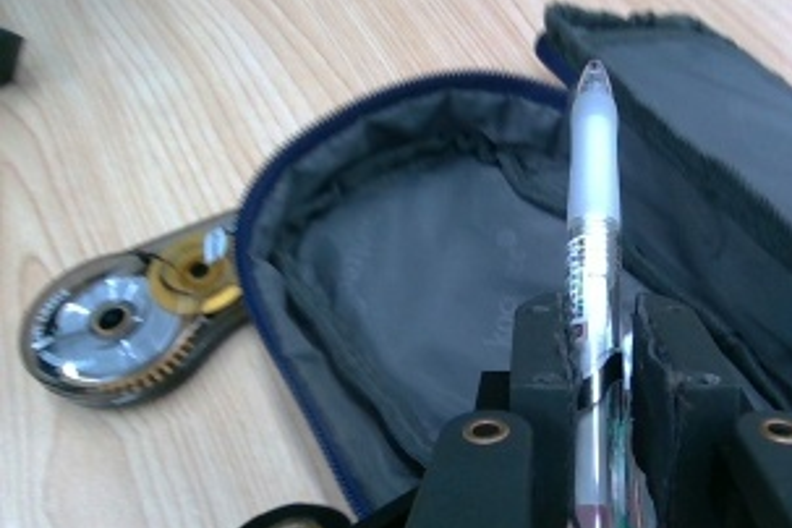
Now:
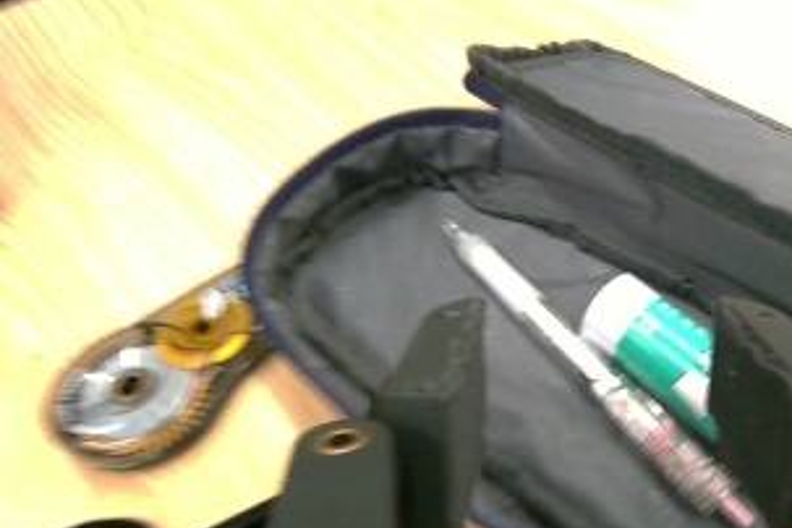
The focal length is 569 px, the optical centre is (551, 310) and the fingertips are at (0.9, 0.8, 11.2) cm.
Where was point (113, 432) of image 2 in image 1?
[86, 367]
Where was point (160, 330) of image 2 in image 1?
[155, 263]
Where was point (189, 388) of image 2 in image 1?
[173, 334]
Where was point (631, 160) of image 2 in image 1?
[703, 184]
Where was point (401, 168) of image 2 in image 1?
[446, 130]
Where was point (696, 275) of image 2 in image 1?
[747, 331]
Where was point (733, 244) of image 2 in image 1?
out of view
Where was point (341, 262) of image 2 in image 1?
[356, 227]
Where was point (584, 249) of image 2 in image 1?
[626, 267]
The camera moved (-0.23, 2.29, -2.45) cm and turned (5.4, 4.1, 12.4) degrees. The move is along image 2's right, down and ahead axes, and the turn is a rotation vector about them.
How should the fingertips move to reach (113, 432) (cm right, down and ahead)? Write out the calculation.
Same point in image 1: (86, 367)
Lens distortion: small
With the camera's turn undone = (86, 367) rotated by (-5.4, -4.1, -12.4) degrees = (34, 540)
Disparity in y = 540 - 432 = 108 px
Pixels from centre = 540 - 310 = 230 px
Depth = (focal length × move down - pixels from centre × move ahead) / disparity = (569 × 2.29 - 230 × (-2.45)) / 108 = (1303.01 - (-563.5)) / 108 = 1866.51 / 108 = 17.3 cm
Right of the camera ≈ -13.5 cm
Down from the camera ≈ 3.7 cm
From the fingertips = (right, down, depth) - fingertips = (-13.5, 3.7, 17.3) - (0.9, 0.8, 11.2) = (-14.4, 2.9, 6.1) cm
Between the fingers? no
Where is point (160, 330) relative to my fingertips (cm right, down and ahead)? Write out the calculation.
Same point in image 1: (155, 263)
Lens distortion: small
With the camera's turn undone = (155, 263) rotated by (-5.4, -4.1, -12.4) degrees = (95, 411)
Disparity in y = 411 - 330 = 81 px
Pixels from centre = 411 - 310 = 101 px
Depth = (focal length × move down - pixels from centre × move ahead) / disparity = (569 × 2.29 - 101 × (-2.45)) / 81 = (1303.01 - (-247.45)) / 81 = 1550.46 / 81 = 19.1 cm
Right of the camera = (x - centre x) × depth / focal length = (160 - 551) × 19.1 / 569 = -13.1 cm
Down from the camera = (y - centre y) × depth / focal length = (330 - 310) × 19.1 / 569 = 0.7 cm
From the fingertips = (right, down, depth) - fingertips = (-13.1, 0.7, 19.1) - (0.9, 0.8, 11.2) = (-14.0, -0.1, 7.9) cm
Between the fingers? no
